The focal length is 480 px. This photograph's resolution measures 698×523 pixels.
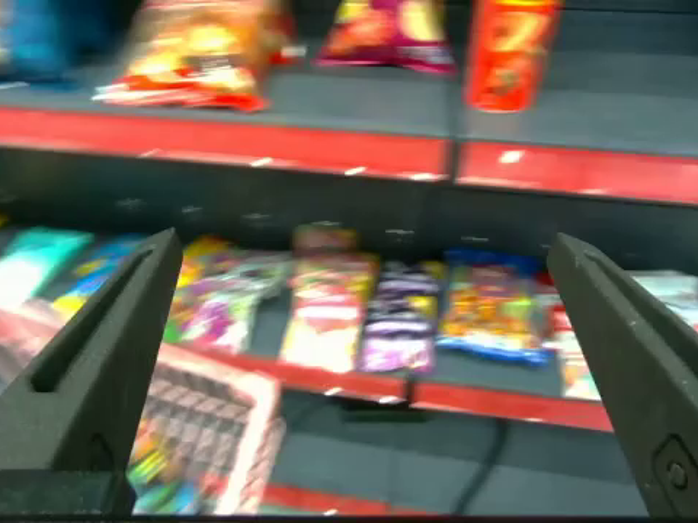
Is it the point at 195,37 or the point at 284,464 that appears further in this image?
the point at 284,464

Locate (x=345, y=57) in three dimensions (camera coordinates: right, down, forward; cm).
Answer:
(-0.6, -26.5, 61.8)

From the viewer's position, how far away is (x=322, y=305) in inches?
31.63

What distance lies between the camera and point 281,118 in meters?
0.494

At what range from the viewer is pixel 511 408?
28.85 inches

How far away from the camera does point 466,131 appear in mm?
469

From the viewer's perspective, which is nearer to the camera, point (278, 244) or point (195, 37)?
point (195, 37)

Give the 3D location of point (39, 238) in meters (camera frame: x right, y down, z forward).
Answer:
(-0.612, -0.044, 0.905)

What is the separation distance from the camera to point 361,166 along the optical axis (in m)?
0.486

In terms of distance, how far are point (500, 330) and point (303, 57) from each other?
0.514 meters

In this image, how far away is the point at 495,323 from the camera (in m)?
0.785

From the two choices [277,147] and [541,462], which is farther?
[541,462]

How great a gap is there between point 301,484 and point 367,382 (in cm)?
40.8

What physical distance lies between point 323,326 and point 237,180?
12.85 inches

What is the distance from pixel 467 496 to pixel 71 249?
955 mm

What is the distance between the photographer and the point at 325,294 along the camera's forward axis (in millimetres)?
815

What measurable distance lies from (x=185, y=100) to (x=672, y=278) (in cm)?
82.9

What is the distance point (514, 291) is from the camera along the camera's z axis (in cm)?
84.6

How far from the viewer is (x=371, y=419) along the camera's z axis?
108.7 cm

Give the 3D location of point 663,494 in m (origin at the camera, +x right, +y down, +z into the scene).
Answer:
(0.055, 0.041, 0.083)

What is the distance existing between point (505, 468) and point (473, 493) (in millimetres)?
98

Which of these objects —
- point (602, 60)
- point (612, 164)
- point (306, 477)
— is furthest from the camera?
point (306, 477)

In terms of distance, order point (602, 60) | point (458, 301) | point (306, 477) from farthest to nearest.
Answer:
point (306, 477) → point (458, 301) → point (602, 60)
